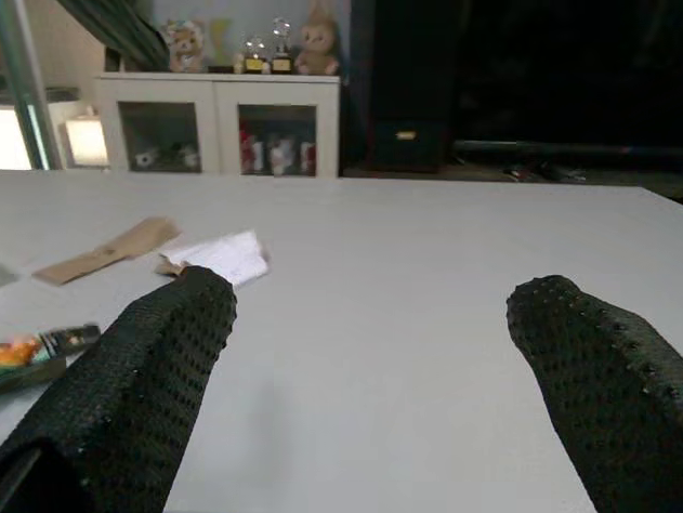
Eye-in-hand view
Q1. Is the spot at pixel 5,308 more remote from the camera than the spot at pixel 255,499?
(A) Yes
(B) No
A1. A

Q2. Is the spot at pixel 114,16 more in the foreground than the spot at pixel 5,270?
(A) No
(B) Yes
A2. A

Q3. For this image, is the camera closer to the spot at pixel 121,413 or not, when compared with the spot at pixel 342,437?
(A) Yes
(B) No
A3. A

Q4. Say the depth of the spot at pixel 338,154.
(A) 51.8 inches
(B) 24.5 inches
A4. A

